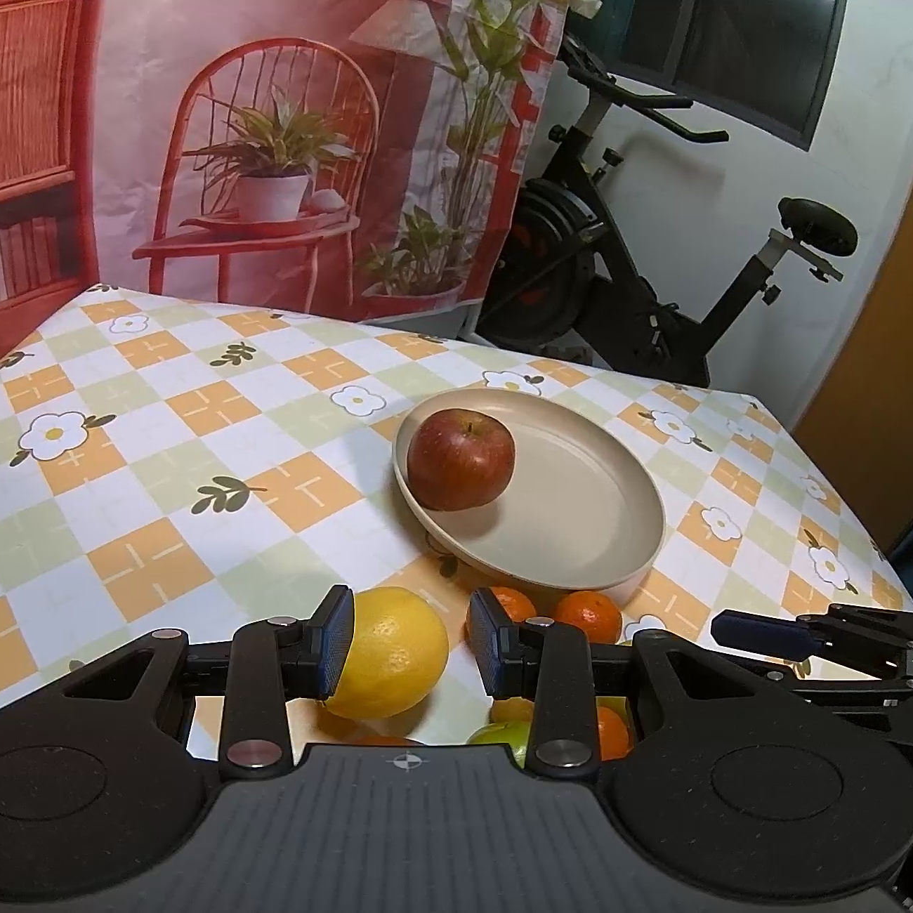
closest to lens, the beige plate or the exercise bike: The beige plate
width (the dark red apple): 0.06 m
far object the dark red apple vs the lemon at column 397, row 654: The dark red apple
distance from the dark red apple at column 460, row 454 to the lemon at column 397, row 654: 0.13 m
